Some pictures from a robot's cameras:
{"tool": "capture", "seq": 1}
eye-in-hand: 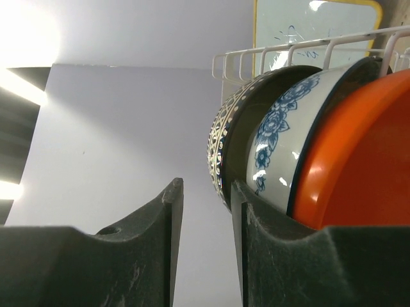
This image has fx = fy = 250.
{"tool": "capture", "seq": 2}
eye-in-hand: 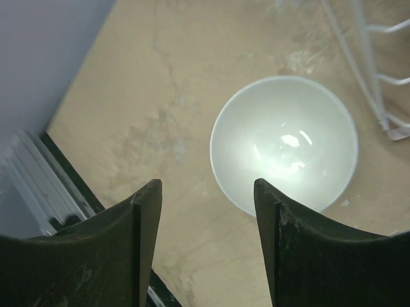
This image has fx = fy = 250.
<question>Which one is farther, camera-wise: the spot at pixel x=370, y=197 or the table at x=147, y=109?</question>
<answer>The table at x=147, y=109.</answer>
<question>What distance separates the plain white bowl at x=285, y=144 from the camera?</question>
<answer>Roughly 9.5 inches.</answer>
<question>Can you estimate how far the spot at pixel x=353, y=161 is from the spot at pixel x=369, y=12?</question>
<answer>Roughly 6.1 inches.</answer>
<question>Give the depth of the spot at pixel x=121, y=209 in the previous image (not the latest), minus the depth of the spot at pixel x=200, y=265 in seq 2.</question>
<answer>14.9 inches.</answer>
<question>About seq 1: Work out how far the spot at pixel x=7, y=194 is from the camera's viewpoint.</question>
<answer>Roughly 63.5 inches.</answer>
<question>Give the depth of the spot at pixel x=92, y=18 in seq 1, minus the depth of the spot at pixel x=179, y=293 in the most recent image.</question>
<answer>10.6 inches.</answer>
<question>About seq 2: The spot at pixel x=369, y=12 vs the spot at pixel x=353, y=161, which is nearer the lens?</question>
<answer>The spot at pixel x=353, y=161.</answer>
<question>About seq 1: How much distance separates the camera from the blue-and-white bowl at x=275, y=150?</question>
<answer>Roughly 4.3 inches.</answer>
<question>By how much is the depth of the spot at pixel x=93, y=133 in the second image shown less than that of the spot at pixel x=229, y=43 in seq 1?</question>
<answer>7.8 inches.</answer>
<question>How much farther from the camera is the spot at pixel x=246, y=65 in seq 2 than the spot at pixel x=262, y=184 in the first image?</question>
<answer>6.7 inches.</answer>
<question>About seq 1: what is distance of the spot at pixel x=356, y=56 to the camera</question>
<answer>Roughly 14.7 inches.</answer>
